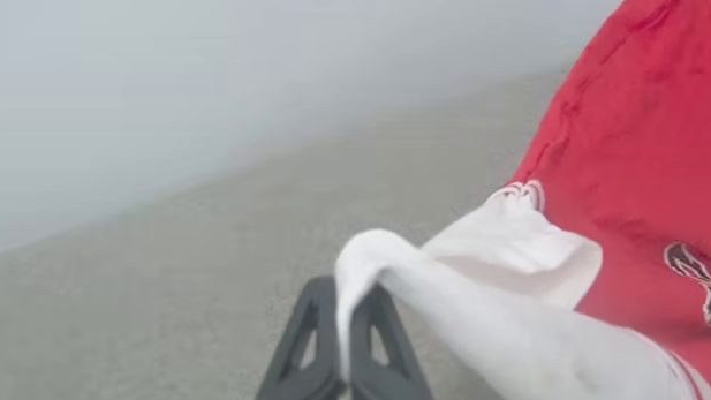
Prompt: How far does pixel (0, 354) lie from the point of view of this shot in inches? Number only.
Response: 14.3

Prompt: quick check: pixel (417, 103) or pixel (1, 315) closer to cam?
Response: pixel (1, 315)

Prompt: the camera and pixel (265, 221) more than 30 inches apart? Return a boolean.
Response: false

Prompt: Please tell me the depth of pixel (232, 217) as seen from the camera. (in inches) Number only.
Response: 17.3

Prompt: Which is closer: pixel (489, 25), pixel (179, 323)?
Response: pixel (179, 323)

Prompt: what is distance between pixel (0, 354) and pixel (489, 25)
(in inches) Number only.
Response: 24.1

